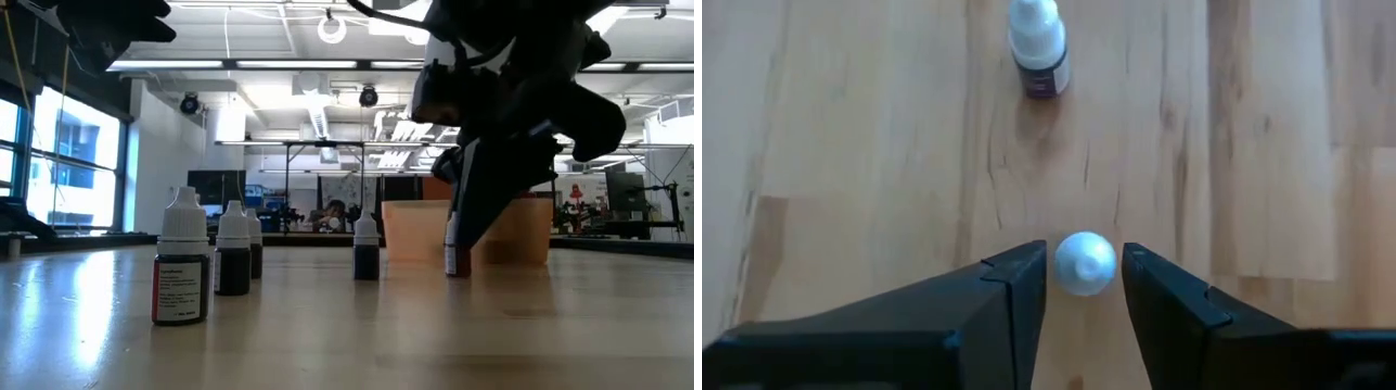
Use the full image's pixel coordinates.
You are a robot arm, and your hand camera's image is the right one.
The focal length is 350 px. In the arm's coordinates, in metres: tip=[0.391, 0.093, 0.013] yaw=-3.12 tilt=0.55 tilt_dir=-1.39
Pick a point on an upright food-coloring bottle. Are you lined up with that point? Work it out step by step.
Upright food-coloring bottle: at (1084, 263)
Spot straight below the gripper: (1091, 256)
Error right in the picture ≈ -0.002 m
Error up in the picture ≈ -0.003 m
Picture right, in the arm's axes = (cos(yaw), sin(yaw)) = (cos(-3.12), sin(-3.12)) = (-1.000, -0.022)
Picture up, in the arm's axes = (-sin(yaw), cos(yaw)) = (0.022, -1.000)
Move = error right * picture right + error up * picture up = -0.002 * (-1.000, -0.022) + (-0.003) * (0.022, -1.000) = (0.002, 0.003) m
New position = tip + move = (0.391, 0.093) + (0.002, 0.003) = (0.393, 0.096) m
Length of the move = sqrt(0.002^2 + 0.003^2) = 0.004 m
Lined up (within 0.02 m)? 0.004 < 0.02, so yes
